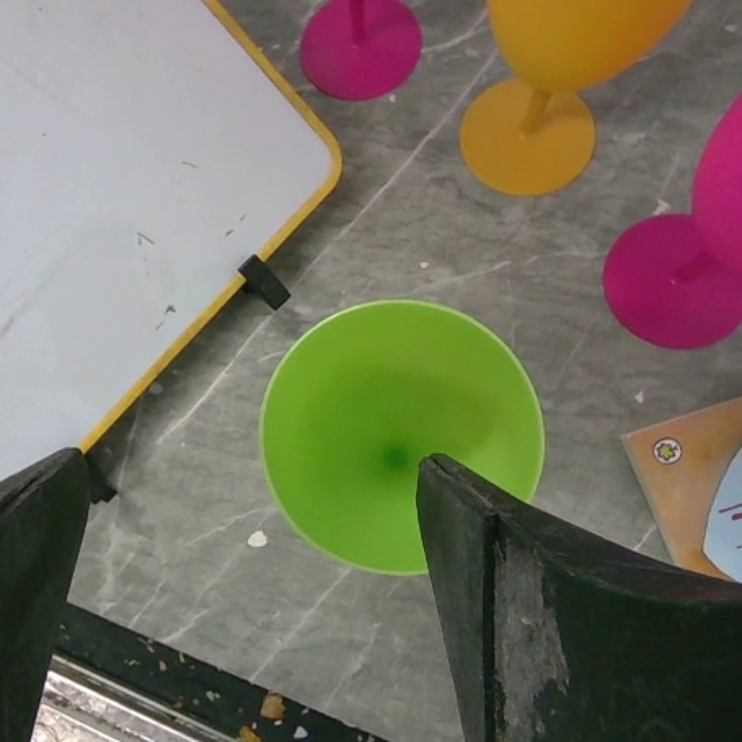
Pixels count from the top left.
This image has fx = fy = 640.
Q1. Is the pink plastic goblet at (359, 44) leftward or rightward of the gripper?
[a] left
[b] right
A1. b

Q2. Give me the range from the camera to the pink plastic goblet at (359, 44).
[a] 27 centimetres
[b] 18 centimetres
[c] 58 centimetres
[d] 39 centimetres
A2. d

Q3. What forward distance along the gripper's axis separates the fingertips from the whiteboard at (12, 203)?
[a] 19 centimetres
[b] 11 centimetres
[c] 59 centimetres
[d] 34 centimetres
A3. a

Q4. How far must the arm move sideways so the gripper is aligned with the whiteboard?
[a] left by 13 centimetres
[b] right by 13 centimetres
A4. a

